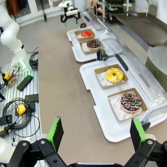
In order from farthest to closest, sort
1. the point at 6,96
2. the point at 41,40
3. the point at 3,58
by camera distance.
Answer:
1. the point at 3,58
2. the point at 41,40
3. the point at 6,96

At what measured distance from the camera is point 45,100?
2.052 feet

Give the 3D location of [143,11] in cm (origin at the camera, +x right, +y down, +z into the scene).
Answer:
(152.8, -188.6, 262.4)

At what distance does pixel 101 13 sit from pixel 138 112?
136.32 inches

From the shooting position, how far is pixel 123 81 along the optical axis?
60.1cm

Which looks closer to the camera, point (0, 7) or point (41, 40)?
point (0, 7)

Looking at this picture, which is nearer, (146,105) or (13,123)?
(146,105)

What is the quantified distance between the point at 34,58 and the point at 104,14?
264.9 centimetres

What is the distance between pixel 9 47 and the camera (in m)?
0.86

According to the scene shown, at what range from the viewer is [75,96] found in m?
0.62

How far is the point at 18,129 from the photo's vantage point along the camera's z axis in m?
0.68

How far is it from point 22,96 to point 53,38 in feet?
1.83

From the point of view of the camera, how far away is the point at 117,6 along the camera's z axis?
289.4 cm

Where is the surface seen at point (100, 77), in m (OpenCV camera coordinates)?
(0.087, -0.031, 0.666)

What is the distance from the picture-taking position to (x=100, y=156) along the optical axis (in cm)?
42.5

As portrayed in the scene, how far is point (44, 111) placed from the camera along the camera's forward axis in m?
0.58

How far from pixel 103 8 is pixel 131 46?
1.39m
